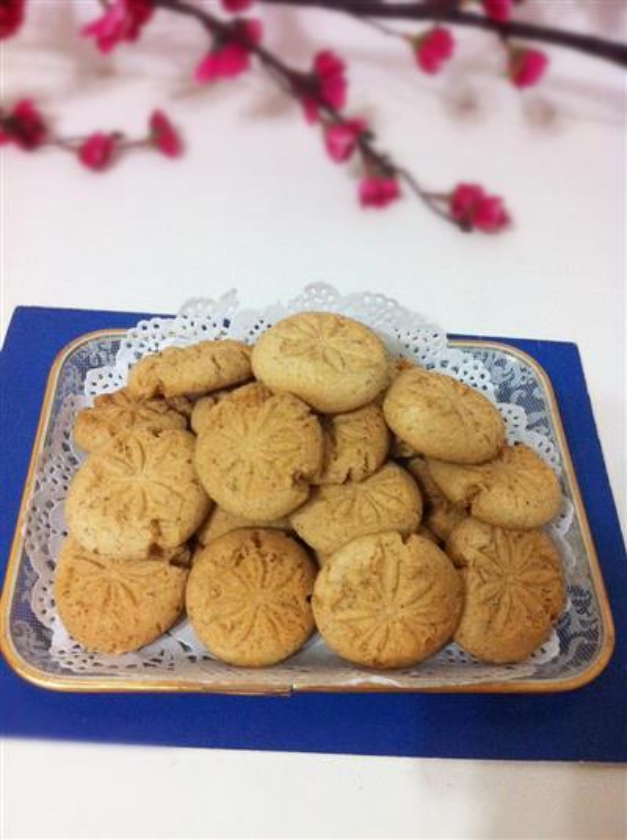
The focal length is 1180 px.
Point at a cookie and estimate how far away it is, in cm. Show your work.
Position in the image: (387, 601)
Opposite edges: (314, 613), (461, 588)
Size in pixels = √((461 - 314)² + (613 - 588)²) = 149 px
True size ≈ 5.4 cm
Depth = focal length · true size / size in pixels = 1180 · 5.4 / 149 = 42.8 cm
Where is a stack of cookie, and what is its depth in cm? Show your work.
Position in the image: (309, 505)
Opposite edges: (74, 486), (549, 519)
Size in pixels = √((549 - 74)² + (519 - 486)²) = 476 px
True size ≈ 17.8 cm
Depth = focal length · true size / size in pixels = 1180 · 17.8 / 476 = 44.1 cm
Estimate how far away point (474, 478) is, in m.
0.45
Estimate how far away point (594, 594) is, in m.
0.46
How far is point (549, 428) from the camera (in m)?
0.51
